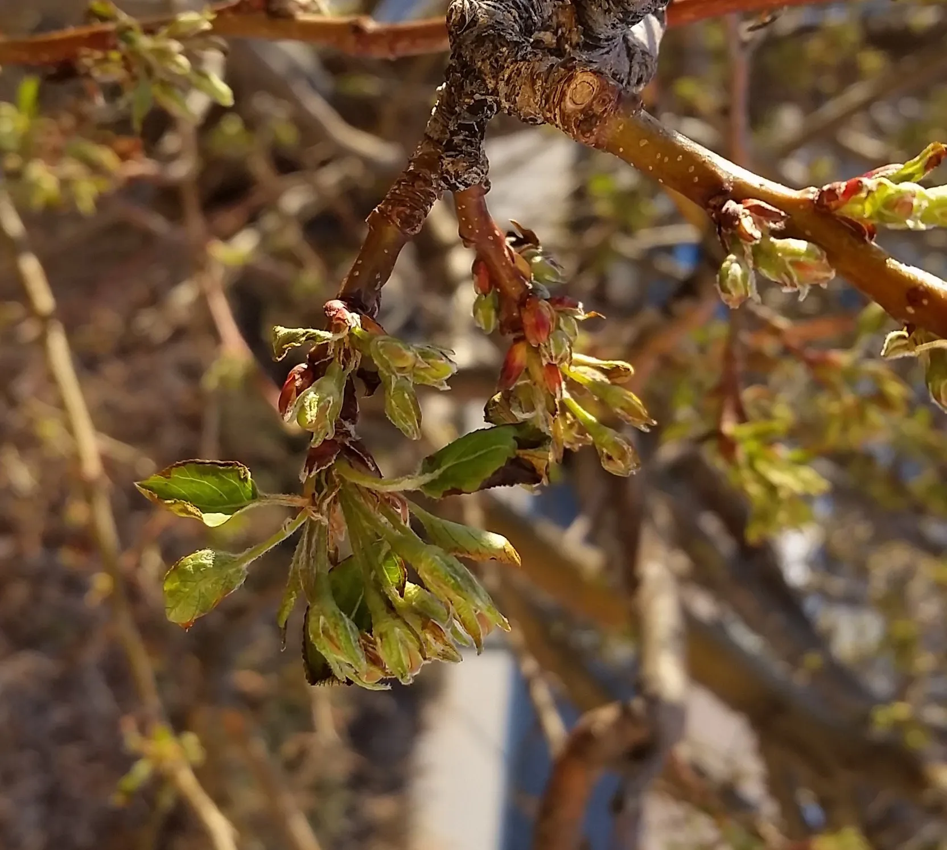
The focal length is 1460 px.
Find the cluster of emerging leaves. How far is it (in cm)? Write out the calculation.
Position in the image: (360, 514)
Edge pixels: (357, 682), (363, 316)
Size in pixels = √((363 - 357)² + (682 - 316)²) = 366 px
True size ≈ 5.5 cm
Distance = focal length · true size / size in pixels = 1460 · 5.5 / 366 = 21.9 cm
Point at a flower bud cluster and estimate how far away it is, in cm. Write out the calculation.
Position in the image: (557, 366)
Edge pixels: (510, 238), (614, 473)
Size in pixels = √((614 - 510)² + (473 - 238)²) = 257 px
True size ≈ 4.3 cm
Distance = focal length · true size / size in pixels = 1460 · 4.3 / 257 = 24.4 cm
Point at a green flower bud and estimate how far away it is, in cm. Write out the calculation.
Position in the image: (334, 629)
Edge pixels: (315, 577), (360, 674)
Size in pixels = √((360 - 315)² + (674 - 577)²) = 107 px
True size ≈ 1.6 cm
Distance = focal length · true size / size in pixels = 1460 · 1.6 / 107 = 21.8 cm
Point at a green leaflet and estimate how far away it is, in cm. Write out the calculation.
Position in the image: (202, 490)
Edge pixels: (135, 485), (258, 491)
Size in pixels = √((258 - 135)² + (491 - 485)²) = 123 px
True size ≈ 1.9 cm
Distance = focal length · true size / size in pixels = 1460 · 1.9 / 123 = 22.6 cm
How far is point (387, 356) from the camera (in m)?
0.214
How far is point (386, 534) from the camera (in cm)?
21.8
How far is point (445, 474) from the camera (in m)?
0.228
